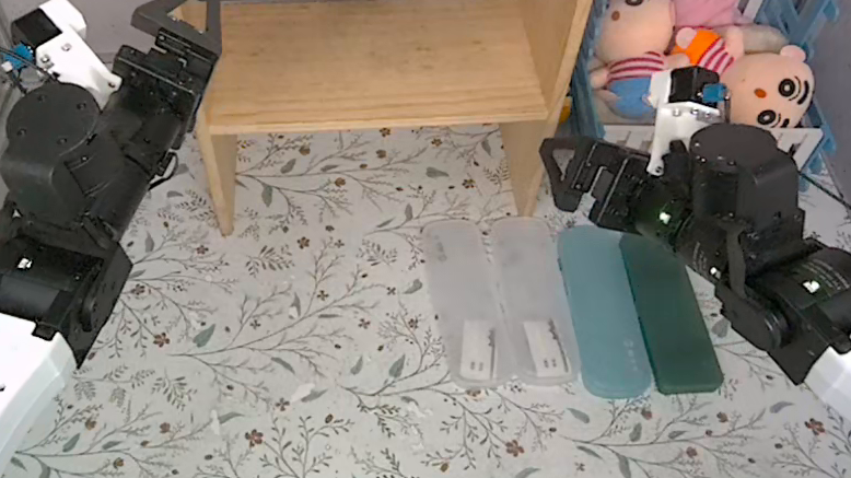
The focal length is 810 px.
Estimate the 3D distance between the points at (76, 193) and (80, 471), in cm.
48.3
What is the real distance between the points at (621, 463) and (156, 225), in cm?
61.5
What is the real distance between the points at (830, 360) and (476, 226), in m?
0.56
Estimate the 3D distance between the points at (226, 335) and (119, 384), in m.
0.13
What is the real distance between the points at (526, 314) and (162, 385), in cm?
43.0
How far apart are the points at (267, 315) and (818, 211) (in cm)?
73.4
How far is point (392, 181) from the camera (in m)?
1.10
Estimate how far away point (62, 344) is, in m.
0.50
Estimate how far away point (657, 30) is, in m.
1.06
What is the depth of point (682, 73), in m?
0.66
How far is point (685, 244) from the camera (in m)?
0.61
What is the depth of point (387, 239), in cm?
104.3
